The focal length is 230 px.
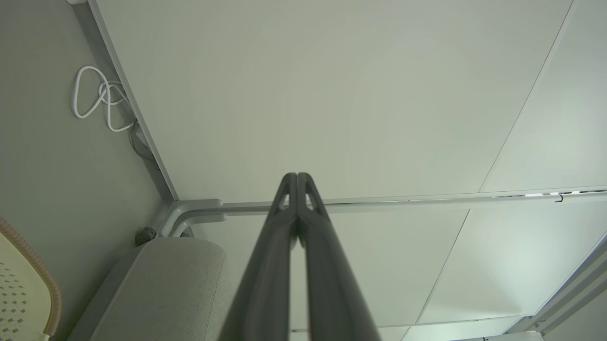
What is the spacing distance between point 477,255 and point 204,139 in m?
1.340

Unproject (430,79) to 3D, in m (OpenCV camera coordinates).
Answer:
(0.362, -0.237, 0.658)

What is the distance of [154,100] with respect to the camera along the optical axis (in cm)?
66.3

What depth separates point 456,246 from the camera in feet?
3.481

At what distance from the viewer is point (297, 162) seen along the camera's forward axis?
0.805 metres

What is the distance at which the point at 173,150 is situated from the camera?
76.2 cm

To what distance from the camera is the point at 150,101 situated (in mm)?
666

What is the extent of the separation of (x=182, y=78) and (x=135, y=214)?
0.474m

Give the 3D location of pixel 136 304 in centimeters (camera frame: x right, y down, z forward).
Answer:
(-36.3, 30.8, 48.4)

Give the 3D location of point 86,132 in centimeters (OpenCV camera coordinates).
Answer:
(-56.3, -7.7, 57.8)

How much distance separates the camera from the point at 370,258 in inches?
44.30

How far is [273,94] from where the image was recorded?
0.669 m

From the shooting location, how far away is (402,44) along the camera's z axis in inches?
23.76

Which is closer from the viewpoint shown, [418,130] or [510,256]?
[418,130]

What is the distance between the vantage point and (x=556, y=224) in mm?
998

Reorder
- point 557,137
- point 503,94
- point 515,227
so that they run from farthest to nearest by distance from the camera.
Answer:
point 515,227 → point 557,137 → point 503,94

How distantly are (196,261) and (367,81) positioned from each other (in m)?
0.666

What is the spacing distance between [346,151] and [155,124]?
0.613m

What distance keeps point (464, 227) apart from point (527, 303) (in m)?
1.140

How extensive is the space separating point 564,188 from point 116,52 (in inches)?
65.14

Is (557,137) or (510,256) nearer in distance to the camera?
(557,137)

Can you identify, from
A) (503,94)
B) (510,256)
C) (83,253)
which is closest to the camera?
(83,253)

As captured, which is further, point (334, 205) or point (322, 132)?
point (334, 205)
